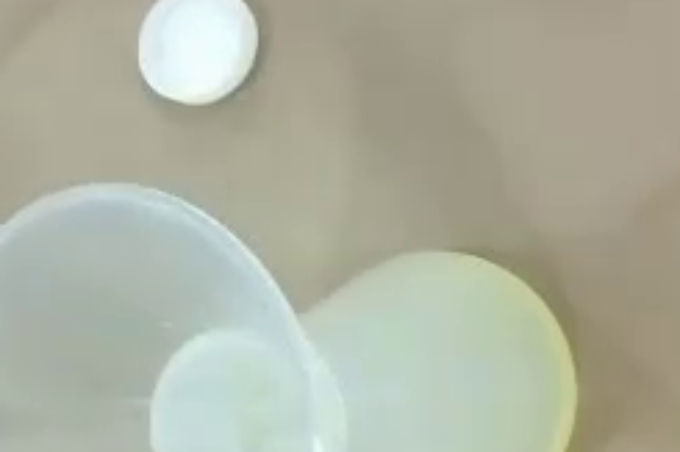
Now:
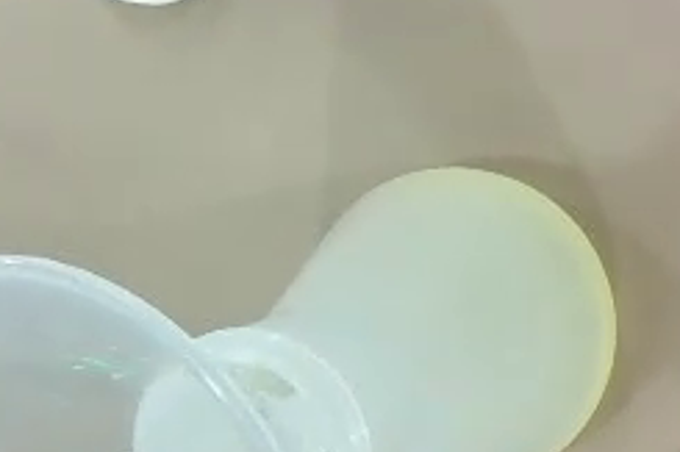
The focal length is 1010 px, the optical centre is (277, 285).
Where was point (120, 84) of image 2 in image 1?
[156, 170]
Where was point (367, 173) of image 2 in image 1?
[367, 257]
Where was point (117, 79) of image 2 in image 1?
[154, 165]
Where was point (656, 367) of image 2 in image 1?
[612, 436]
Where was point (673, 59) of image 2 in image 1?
[636, 166]
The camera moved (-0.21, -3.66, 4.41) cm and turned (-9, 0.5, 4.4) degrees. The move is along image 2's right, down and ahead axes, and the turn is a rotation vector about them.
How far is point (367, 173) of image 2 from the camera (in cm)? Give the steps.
Same point in image 1: (367, 257)
Lens distortion: small
Corrected for the turn = (367, 257) rotated by (9, -0.5, -4.4) degrees = (351, 90)
Parallax in y = 90 − 173 = -83 px
Pixels from centre = 90 − 285 = -195 px
Depth = (focal length × move down − pixels from centre × move ahead) ÷ parallax = (1010 × (-3.66) − (-195) × 4.41) ÷ (-83) = (-3696.6 − (-859.95)) ÷ (-83) = -2836.65 ÷ (-83) = 34.2 cm
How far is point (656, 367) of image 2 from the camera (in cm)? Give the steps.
Same point in image 1: (612, 436)
Lens distortion: too large to triangulate
Estimated depth ≈ 31.1 cm
